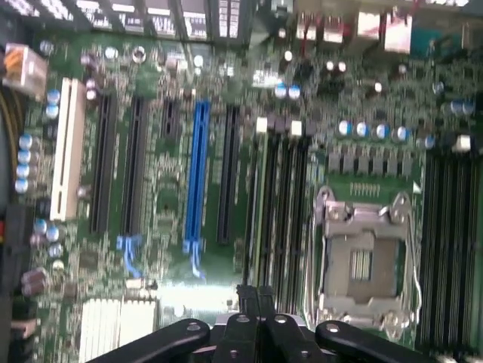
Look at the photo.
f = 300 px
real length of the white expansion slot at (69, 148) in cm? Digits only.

8.7

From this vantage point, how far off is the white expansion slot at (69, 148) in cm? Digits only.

18.2

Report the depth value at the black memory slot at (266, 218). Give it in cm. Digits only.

20.1

